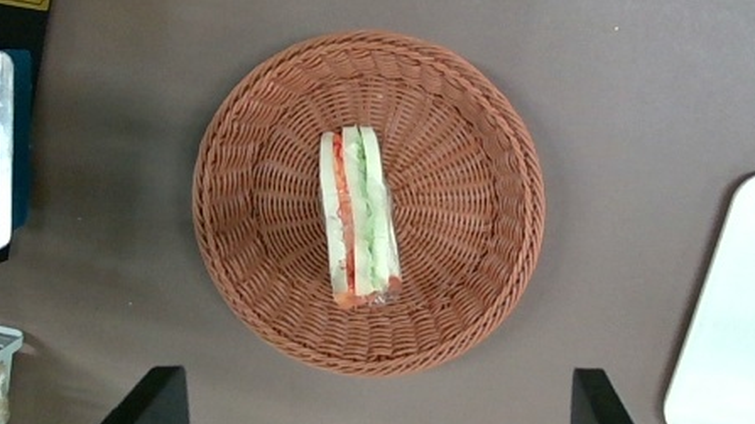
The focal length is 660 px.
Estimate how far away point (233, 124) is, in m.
0.546
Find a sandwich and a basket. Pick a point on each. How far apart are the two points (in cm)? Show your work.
Sandwich: at (363, 250), depth ≈ 49.5 cm
Basket: at (460, 159), depth ≈ 57.5 cm
Offset in the image plane ≈ 10.3 cm
Depth offset = 57.5 - 49.5 = 8.0 cm
Distance = √(offset in the image plane² + depth offset²) = √(10.3² + 8.0²) = 13.0 cm
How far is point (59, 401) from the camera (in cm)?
64.7
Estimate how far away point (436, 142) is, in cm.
57.4
